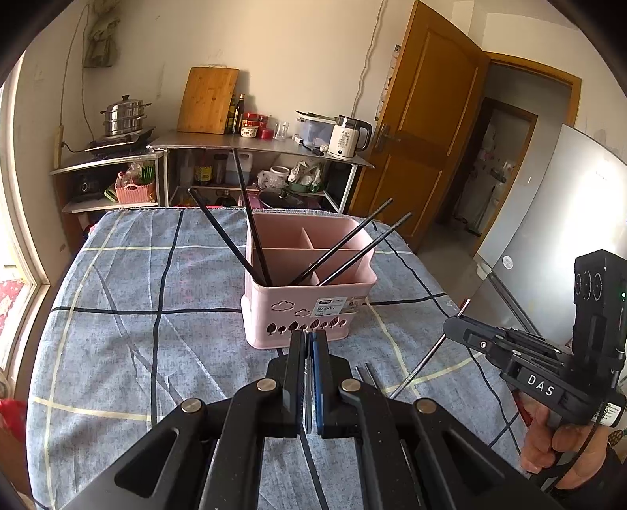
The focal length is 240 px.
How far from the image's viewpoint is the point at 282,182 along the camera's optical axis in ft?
4.98

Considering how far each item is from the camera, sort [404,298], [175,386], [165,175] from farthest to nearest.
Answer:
[165,175], [404,298], [175,386]

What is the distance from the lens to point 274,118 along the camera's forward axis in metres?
1.40

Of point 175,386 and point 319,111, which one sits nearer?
point 175,386

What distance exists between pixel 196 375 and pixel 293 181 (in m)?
1.46

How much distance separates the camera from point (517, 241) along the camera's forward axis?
73.7 cm

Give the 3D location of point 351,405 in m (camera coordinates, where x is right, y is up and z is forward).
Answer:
(0.013, -0.050, 0.070)

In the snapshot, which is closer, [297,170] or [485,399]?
[485,399]

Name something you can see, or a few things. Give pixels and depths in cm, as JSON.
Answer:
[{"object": "pink basket", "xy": [309, 314], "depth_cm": 28.0}, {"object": "counter", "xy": [155, 274], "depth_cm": 33.3}]

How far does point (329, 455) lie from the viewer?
0.19m

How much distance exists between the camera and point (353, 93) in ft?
4.63

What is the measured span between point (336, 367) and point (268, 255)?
0.19 metres

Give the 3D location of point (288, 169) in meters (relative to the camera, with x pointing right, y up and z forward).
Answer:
(-0.171, 0.582, 1.578)

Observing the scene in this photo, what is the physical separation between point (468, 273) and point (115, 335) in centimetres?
274.9

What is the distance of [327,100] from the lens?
55.52 inches

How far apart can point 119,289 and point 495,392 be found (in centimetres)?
65.1

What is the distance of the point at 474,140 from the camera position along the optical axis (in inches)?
95.44

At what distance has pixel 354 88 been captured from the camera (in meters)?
1.39
